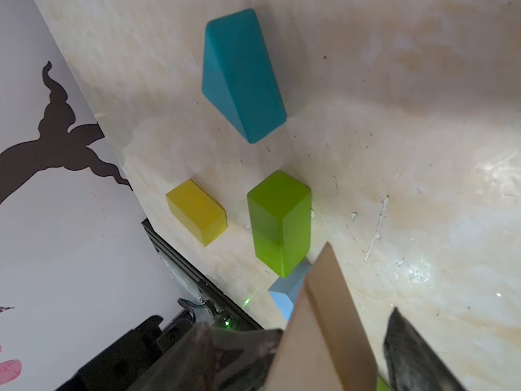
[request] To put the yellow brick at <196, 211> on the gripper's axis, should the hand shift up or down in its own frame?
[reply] down
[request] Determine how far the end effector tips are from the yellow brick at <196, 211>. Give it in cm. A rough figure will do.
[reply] about 24 cm
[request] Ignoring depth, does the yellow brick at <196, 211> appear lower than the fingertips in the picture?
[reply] no
